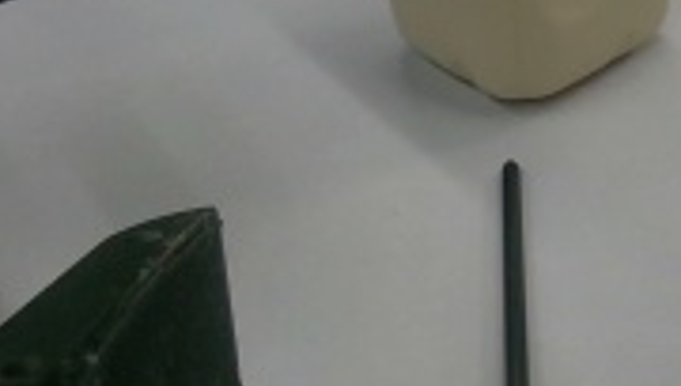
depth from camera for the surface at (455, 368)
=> 19.9 centimeters
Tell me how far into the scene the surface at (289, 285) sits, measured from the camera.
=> 23.6 centimeters
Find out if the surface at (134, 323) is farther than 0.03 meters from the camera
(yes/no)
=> Yes
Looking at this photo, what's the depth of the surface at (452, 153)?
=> 26.6 centimeters
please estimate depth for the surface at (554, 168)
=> 25.0 centimeters
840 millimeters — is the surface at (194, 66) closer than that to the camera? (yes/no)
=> Yes
